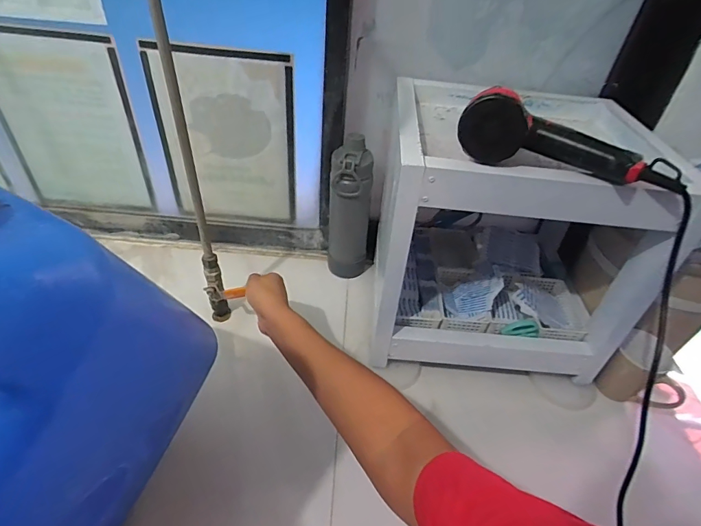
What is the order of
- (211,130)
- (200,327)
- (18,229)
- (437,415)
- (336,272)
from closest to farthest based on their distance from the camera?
(18,229) → (200,327) → (437,415) → (211,130) → (336,272)

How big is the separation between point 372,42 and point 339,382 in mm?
521

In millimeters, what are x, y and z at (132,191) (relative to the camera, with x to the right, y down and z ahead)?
(-407, -133, 783)

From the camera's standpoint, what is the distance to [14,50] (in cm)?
63.3

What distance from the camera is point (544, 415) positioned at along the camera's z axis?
627 millimetres

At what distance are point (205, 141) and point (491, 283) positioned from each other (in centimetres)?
53.9

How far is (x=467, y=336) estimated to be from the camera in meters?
0.63

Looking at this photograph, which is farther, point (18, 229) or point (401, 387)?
point (401, 387)

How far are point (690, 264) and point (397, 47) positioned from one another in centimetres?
53.0

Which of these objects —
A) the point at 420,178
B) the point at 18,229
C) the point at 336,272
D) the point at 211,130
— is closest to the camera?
the point at 18,229

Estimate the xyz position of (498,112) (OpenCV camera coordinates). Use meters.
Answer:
(0.150, -0.152, 0.413)

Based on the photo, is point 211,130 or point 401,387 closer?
point 401,387

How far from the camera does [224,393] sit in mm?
642

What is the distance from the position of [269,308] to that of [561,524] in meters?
0.37

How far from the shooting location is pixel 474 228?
2.727 ft

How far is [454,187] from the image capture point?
1.473 feet

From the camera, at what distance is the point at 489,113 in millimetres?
416

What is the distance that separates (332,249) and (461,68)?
381 mm

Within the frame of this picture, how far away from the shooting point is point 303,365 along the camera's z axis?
18.63 inches

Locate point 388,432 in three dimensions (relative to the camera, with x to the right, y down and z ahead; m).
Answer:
(0.035, 0.157, 0.385)

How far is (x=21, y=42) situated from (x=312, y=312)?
60.2cm

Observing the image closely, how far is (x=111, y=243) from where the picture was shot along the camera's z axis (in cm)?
82.3
